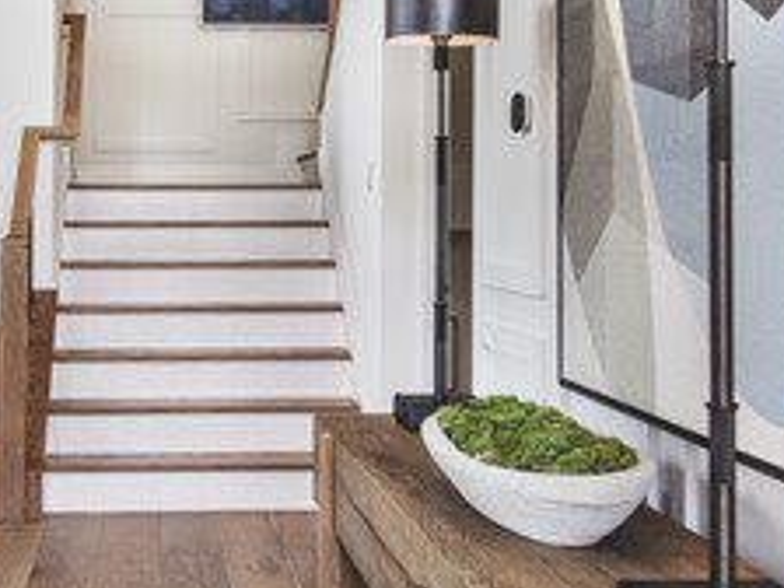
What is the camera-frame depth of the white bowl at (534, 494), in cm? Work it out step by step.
Edges: (419, 436), (649, 485)
Actual size parallel to the image plane ≈ 33.2 cm
Size in pixels = √((649 - 419)² + (485 - 436)²) = 235 px
Focal length ≈ 1410 px
Depth = focal length · actual size / size in pixels = 1410 · 33.2 / 235 = 199.2 cm
